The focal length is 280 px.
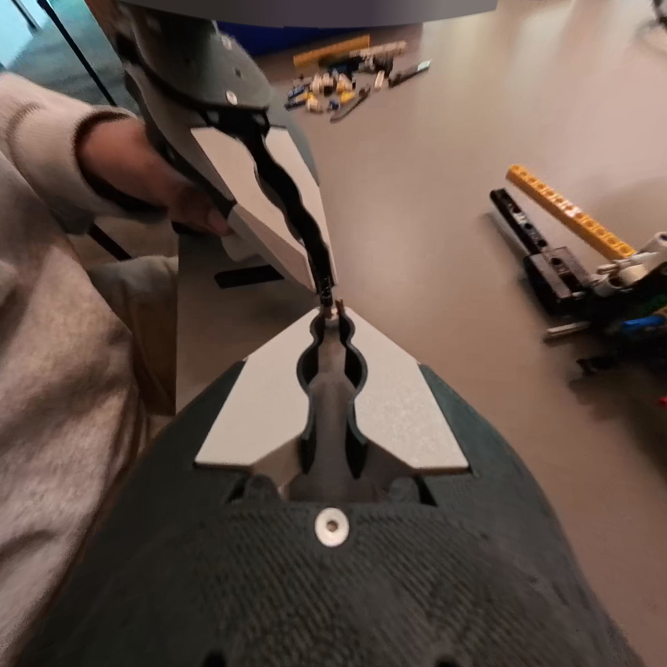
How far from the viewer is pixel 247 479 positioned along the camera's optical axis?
0.062 m

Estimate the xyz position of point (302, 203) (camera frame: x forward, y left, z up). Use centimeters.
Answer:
(16.6, 1.8, 7.7)

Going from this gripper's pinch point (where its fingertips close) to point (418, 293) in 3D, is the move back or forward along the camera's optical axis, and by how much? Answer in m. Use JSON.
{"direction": "forward", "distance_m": 0.040}

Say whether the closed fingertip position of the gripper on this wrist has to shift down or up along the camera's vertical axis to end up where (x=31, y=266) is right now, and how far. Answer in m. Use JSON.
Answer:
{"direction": "up", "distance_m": 0.031}

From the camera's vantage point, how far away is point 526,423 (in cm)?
14.8

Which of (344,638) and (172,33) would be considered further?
(172,33)

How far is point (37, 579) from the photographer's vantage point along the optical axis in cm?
13.6

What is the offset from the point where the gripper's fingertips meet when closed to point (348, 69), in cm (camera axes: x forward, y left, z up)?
(19.3, -1.9, 31.2)

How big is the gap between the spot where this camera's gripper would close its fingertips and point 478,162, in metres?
0.207

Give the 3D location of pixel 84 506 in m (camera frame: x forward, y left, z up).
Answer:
(0.158, 0.140, -0.098)

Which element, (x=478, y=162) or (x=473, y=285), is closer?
(x=473, y=285)

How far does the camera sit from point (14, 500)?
0.473 feet

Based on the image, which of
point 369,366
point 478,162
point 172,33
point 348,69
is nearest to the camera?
point 369,366

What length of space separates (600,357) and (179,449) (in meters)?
0.190

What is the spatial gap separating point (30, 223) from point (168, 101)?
0.154 metres

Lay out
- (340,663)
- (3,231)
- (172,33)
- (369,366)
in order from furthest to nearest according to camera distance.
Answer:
(3,231) → (172,33) → (369,366) → (340,663)

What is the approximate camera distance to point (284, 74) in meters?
0.368

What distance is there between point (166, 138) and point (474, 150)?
25.0 centimetres

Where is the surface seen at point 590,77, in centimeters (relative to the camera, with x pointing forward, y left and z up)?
(27.9, -25.7, 25.6)

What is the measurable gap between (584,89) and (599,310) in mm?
271

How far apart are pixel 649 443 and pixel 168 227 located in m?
1.644

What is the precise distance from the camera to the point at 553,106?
0.266 metres

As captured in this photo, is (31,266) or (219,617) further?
(31,266)

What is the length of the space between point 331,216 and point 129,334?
0.194 m

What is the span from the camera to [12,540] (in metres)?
0.135

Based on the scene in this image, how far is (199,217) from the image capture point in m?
0.180

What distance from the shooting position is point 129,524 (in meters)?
0.053
